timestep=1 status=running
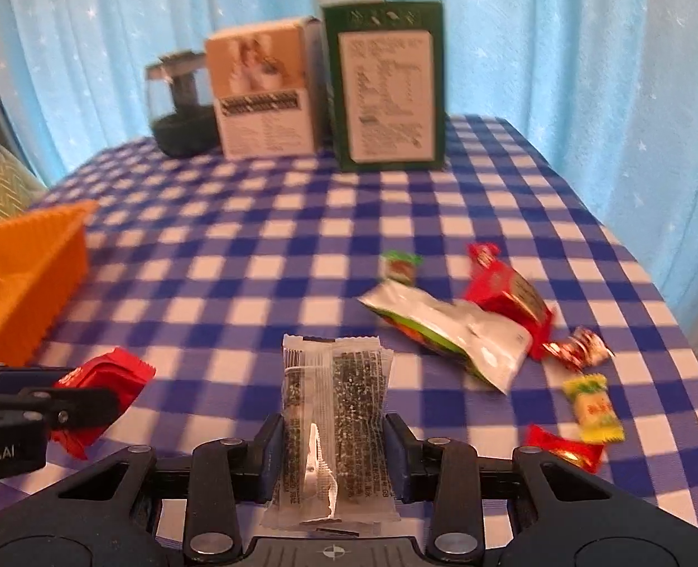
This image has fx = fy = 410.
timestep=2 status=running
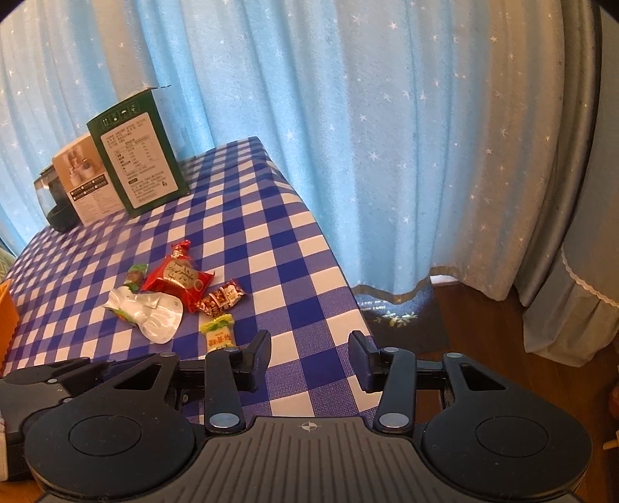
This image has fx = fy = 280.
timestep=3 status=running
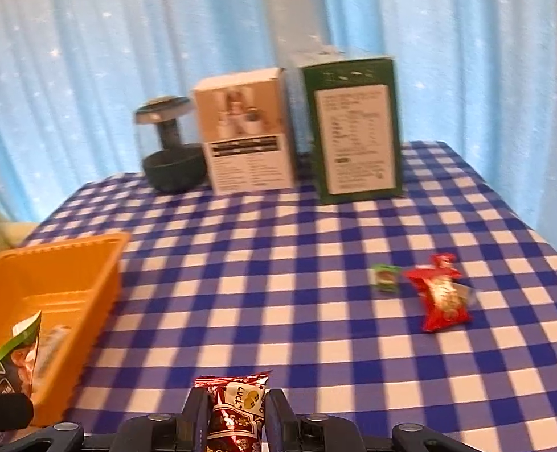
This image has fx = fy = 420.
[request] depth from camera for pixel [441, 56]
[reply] Roughly 0.748 metres.
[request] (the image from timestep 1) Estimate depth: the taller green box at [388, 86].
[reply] That's 0.417 metres.
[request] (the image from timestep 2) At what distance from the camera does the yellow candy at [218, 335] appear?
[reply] It's about 0.226 metres away.
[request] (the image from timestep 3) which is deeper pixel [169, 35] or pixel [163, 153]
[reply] Farther: pixel [169, 35]
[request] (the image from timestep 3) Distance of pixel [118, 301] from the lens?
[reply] It's roughly 0.483 metres from the lens.
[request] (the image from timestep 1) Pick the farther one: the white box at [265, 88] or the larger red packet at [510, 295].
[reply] The white box is deeper.
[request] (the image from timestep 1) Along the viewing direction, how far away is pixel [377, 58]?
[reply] Approximately 0.397 metres.
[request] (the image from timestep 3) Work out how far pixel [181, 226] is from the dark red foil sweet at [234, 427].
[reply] 0.527 metres
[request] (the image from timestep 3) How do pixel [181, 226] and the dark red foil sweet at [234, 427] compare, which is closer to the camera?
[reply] the dark red foil sweet at [234, 427]
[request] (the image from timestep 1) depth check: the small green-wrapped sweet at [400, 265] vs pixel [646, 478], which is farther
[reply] The more distant is the small green-wrapped sweet at [400, 265].
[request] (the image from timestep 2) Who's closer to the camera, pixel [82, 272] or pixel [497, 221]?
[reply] Pixel [82, 272], I think.
